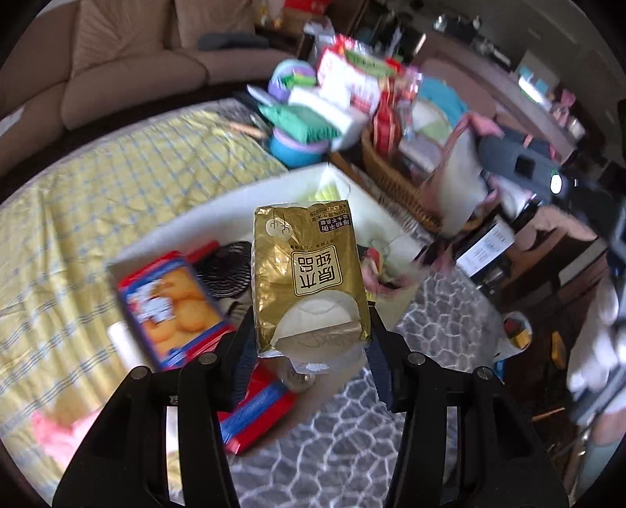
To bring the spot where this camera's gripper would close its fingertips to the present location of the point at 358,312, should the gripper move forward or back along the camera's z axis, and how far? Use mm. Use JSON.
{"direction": "back", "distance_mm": 31}

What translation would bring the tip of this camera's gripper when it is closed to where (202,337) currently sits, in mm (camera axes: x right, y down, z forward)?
(-79, 26, 24)

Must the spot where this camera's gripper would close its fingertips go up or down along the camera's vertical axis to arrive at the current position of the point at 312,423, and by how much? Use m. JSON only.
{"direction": "down", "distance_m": 0.141}

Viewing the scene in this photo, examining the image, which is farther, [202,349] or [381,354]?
[202,349]

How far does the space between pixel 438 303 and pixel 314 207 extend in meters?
0.322

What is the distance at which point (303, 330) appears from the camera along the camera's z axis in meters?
0.093

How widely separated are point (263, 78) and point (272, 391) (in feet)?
4.363

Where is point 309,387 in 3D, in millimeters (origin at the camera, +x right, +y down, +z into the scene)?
(-2, 123, 199)

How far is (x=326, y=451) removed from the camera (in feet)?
0.618

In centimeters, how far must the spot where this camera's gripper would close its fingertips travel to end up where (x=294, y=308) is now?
3.8

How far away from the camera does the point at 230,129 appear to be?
0.428 meters

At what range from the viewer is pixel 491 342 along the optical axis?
0.345 meters

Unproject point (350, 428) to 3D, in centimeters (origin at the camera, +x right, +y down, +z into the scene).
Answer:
(4.2, 19.1, 21.1)

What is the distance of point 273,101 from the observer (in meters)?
0.517

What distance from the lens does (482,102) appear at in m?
1.047

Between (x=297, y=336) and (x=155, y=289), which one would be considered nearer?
(x=297, y=336)

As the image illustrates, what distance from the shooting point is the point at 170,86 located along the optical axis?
0.661 m

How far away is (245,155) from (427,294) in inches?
15.26

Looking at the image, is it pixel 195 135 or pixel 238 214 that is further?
pixel 195 135

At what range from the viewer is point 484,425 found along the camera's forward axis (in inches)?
1.56

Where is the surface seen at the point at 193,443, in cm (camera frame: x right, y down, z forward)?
(-2.7, 4.3, 3.7)

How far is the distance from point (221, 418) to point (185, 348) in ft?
0.184

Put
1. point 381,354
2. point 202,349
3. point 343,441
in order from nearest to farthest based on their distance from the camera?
point 381,354 → point 202,349 → point 343,441

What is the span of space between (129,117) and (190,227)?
32.89 inches

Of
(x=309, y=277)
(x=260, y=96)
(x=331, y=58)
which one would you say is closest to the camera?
(x=309, y=277)

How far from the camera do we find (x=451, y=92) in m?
1.046

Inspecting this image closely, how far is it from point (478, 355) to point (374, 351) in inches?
14.74
